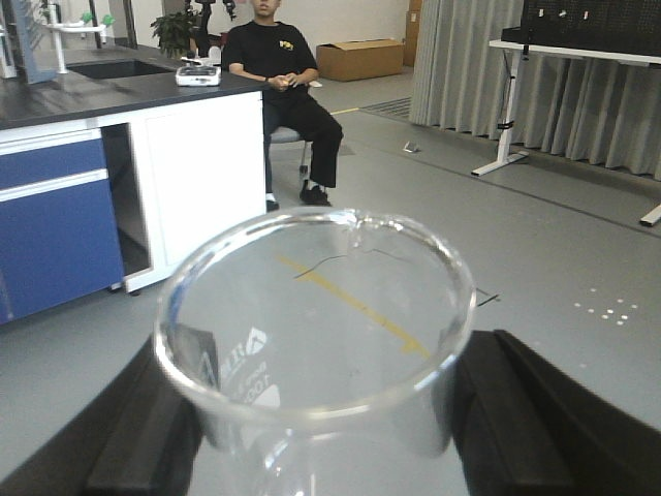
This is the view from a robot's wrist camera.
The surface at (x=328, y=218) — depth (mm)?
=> 123mm
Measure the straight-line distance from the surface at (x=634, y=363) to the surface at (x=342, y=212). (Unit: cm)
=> 198.8cm
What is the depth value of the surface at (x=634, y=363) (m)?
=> 1.765m
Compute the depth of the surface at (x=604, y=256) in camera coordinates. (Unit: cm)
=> 244.8cm
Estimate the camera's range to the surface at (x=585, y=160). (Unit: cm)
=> 363.5cm
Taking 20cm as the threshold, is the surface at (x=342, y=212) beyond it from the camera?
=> no
